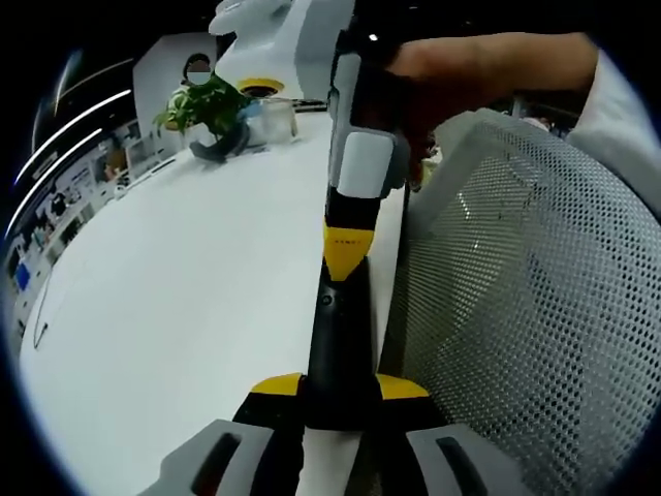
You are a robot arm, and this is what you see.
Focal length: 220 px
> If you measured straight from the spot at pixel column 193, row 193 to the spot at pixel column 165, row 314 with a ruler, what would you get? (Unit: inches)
about 11.4 inches
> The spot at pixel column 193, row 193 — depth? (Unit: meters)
about 0.341 meters
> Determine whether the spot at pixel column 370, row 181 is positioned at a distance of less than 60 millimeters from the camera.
no
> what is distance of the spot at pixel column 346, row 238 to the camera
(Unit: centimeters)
about 11.5 centimeters
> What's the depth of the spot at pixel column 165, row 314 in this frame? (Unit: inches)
about 6.1 inches
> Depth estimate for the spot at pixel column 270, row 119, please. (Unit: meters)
about 0.480 meters
